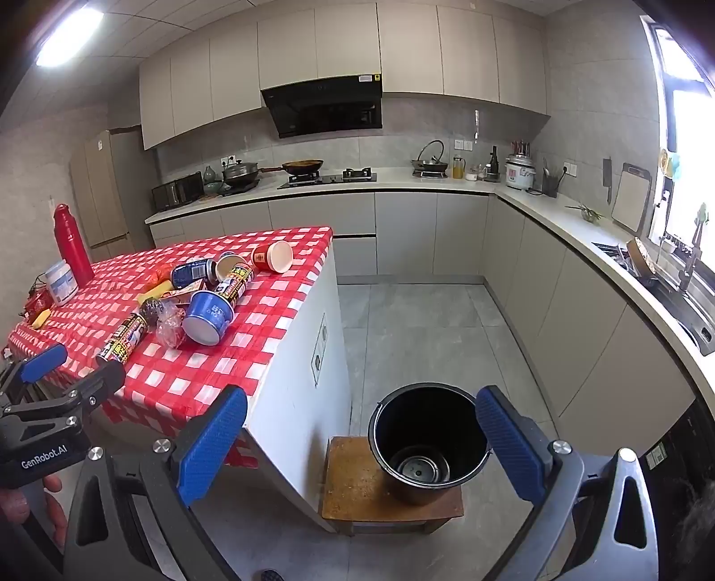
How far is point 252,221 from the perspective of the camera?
6.222 ft

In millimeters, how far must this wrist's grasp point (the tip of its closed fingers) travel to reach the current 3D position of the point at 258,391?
246

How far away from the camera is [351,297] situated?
2055 mm

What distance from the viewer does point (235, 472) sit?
38.47 inches

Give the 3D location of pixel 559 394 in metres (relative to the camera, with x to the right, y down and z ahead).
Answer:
(0.943, 0.411, 1.011)

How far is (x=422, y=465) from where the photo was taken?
2.021 ft

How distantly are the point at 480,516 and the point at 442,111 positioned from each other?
104.21 inches

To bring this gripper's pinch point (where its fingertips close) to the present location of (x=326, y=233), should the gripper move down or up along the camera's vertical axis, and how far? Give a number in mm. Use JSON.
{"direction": "up", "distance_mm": 256}

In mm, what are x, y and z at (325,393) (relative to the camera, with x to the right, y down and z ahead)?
(-96, 233, 725)

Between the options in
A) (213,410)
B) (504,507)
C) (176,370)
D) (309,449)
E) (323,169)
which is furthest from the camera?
(323,169)

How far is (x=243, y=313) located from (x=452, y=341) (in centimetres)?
139.6

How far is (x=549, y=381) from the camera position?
1.115 meters

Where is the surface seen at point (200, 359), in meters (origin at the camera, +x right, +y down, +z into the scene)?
(-0.247, 0.079, 0.371)

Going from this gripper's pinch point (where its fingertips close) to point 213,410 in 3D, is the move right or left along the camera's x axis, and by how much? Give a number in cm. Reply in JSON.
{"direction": "left", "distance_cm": 5.6}

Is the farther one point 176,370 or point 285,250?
point 285,250

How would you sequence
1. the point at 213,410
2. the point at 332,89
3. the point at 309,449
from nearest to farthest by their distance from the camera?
the point at 213,410 → the point at 309,449 → the point at 332,89

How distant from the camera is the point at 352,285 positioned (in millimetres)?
2206

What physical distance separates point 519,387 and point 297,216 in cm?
180.3

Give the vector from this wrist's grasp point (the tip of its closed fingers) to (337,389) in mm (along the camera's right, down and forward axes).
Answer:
(-80, 239, 773)

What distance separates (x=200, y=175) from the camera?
206.8 centimetres

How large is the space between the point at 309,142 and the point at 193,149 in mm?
1203

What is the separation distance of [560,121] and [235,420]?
2.403m

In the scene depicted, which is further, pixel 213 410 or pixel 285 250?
pixel 285 250

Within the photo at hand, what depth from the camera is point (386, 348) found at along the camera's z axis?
1.606 m

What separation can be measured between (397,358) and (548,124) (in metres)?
2.166

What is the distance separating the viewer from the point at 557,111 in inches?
49.82

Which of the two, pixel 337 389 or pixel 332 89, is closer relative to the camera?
pixel 337 389
